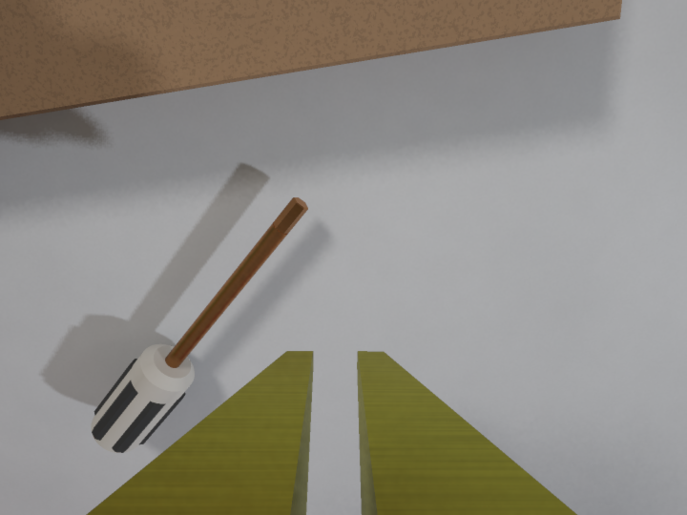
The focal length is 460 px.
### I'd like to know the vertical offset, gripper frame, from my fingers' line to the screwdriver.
3.9 centimeters down.

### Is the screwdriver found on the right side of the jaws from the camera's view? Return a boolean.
False

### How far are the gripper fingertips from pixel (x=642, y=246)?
~11.0 centimeters.

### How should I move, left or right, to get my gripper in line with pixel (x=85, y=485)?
Left.

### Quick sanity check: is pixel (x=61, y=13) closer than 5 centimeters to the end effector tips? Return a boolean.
False

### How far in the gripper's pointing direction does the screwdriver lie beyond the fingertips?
~4.3 centimeters.

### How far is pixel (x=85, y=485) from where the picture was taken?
~19.9 centimeters.

